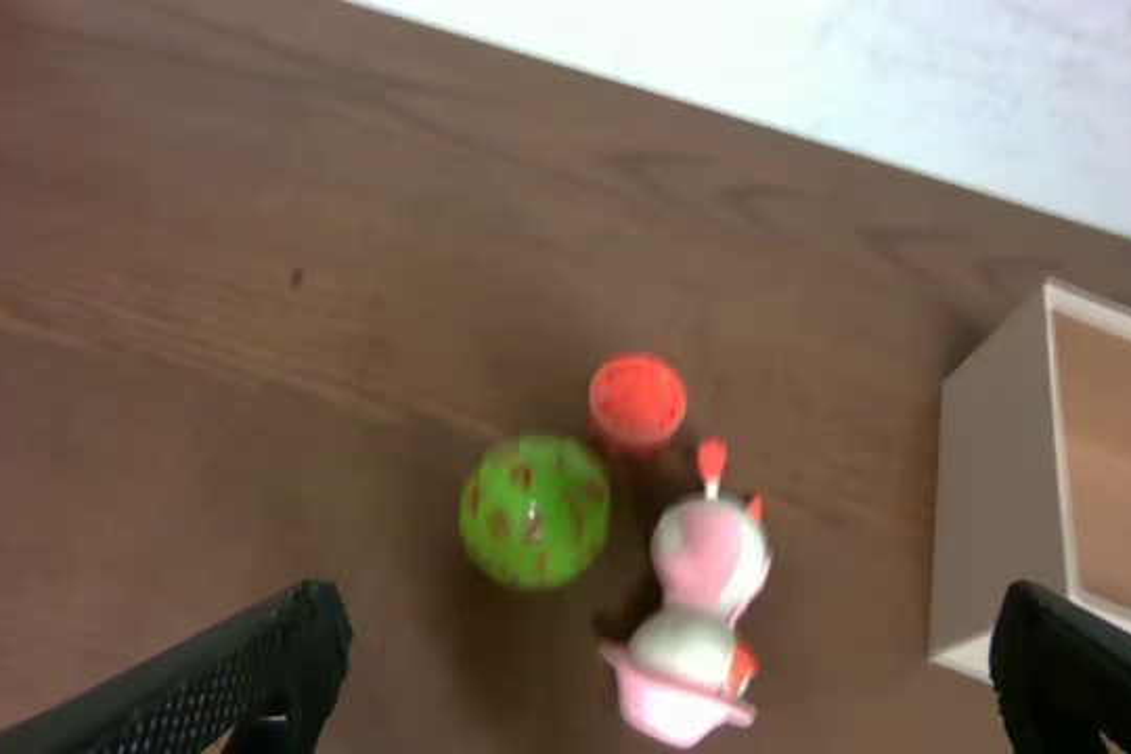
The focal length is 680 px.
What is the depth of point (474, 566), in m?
0.318
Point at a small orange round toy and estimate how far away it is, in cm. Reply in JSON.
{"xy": [637, 390], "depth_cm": 36.4}
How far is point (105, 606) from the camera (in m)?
0.275
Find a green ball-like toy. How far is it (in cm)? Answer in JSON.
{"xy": [539, 491], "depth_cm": 27.6}
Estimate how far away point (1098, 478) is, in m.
0.433
